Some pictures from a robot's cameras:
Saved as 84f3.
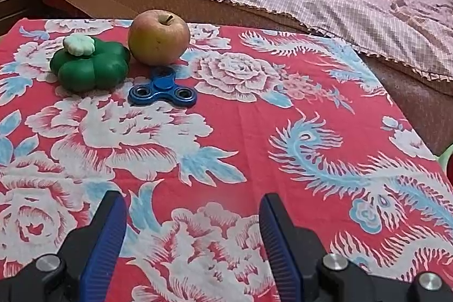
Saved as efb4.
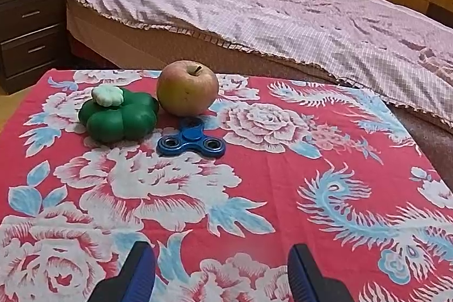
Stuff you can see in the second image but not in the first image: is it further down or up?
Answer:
up
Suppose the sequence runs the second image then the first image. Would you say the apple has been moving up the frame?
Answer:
yes
